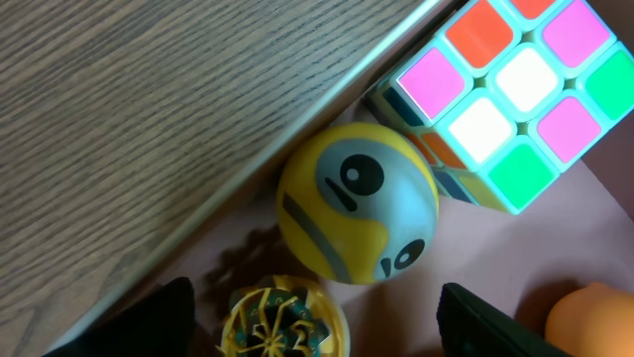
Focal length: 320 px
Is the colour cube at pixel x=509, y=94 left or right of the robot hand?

right

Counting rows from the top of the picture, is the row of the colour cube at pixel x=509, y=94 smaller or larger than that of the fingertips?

smaller

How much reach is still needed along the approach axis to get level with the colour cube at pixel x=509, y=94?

23mm

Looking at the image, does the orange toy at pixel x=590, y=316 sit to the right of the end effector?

yes

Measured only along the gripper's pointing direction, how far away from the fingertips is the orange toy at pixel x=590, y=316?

24mm

